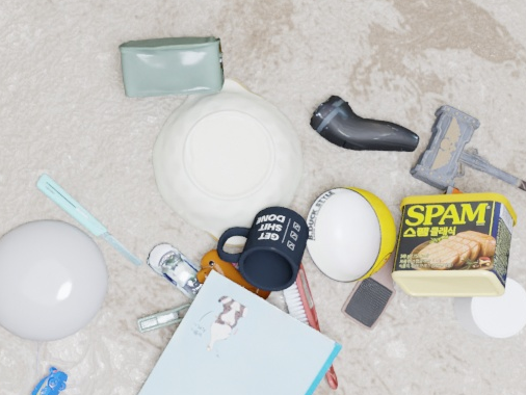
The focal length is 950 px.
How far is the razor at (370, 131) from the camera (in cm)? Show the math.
Edge pixels: (316, 107), (412, 152)
Physical size across the view: about 13.4 cm
Size in the image = sqrt((412 - 316)^2 + (152 - 107)^2) = 106 px
Distance from the camera = focal length * physical size / size in the image = 950 * 13.4 / 106 = 120.1 cm
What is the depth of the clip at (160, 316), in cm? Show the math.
Edge pixels: (137, 327), (187, 312)
Physical size across the view: about 6.4 cm
Size in the image = sqrt((187 - 137)^2 + (327 - 312)^2) = 52 px
Distance from the camera = focal length * physical size / size in the image = 950 * 6.4 / 52 = 116.9 cm
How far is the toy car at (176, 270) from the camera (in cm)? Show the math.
Edge pixels: (151, 249), (200, 287)
Physical size across the view: about 7.7 cm
Size in the image = sqrt((200 - 151)^2 + (287 - 249)^2) = 62 px
Distance from the camera = focal length * physical size / size in the image = 950 * 7.7 / 62 = 118.0 cm
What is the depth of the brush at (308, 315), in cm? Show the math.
Edge pixels: (299, 268), (334, 389)
Physical size across the view: about 15.7 cm
Size in the image = sqrt((334 - 299)^2 + (389 - 268)^2) = 126 px
Distance from the camera = focal length * physical size / size in the image = 950 * 15.7 / 126 = 118.4 cm
